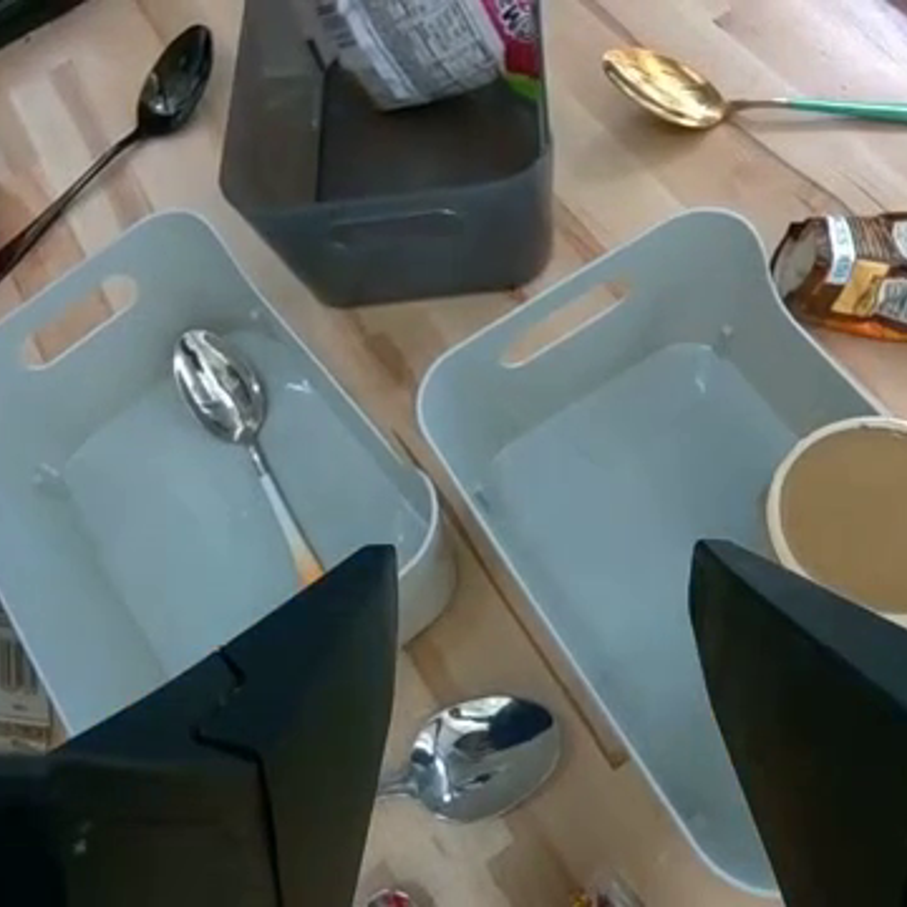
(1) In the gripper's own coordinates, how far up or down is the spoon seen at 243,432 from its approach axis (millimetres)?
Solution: 66 down
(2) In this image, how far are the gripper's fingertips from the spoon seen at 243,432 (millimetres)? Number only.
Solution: 288
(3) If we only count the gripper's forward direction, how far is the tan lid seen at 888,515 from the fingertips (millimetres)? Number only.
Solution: 95
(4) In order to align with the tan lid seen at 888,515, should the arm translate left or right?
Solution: right
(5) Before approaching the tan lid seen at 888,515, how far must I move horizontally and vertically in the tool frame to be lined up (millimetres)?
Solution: 93 right, 33 down
